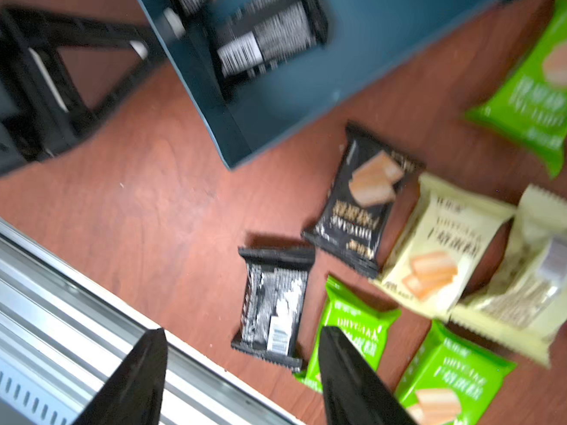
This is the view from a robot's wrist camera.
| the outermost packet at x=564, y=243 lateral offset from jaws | right: 6.6 inches |
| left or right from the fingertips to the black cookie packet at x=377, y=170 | right |
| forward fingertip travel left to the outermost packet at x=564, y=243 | 2.5 inches |
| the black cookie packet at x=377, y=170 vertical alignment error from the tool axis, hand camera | up: 0.5 inches |
